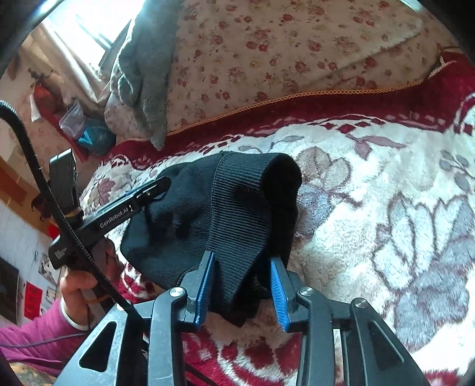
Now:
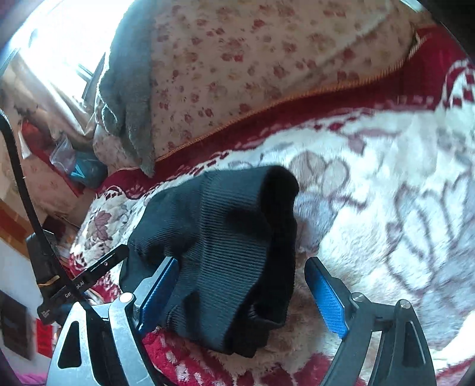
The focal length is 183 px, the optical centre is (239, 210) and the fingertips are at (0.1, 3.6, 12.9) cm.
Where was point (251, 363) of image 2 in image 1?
[238, 334]
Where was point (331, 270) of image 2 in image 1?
[320, 257]
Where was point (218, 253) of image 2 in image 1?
[225, 226]
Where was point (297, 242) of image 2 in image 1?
[295, 227]
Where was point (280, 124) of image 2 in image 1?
[294, 118]
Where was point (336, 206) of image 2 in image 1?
[334, 201]
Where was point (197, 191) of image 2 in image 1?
[211, 168]
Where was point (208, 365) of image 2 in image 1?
[196, 333]
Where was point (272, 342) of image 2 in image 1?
[259, 315]
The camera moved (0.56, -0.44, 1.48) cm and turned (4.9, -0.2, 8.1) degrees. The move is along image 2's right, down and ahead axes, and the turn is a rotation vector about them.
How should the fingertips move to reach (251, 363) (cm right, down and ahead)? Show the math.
Same point in image 1: (238, 334)
Lens distortion: too large to triangulate
Estimated depth ≈ 11.2 cm
Right of the camera ≈ 1.0 cm
Down from the camera ≈ 12.6 cm
Offset = (right, down, depth) − fingertips = (1.0, 12.6, 11.2) − (0.1, 3.6, 12.9) = (0.9, 9.0, -1.7) cm
Would closing now pinch that exact spot? no
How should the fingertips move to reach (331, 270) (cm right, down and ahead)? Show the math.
Same point in image 1: (320, 257)
Lens distortion: too large to triangulate
Estimated depth ≈ 11.8 cm
Right of the camera ≈ 6.8 cm
Down from the camera ≈ 4.5 cm
Offset = (right, down, depth) − fingertips = (6.8, 4.5, 11.8) − (0.1, 3.6, 12.9) = (6.7, 0.9, -1.1) cm
Would closing now pinch that exact spot? no
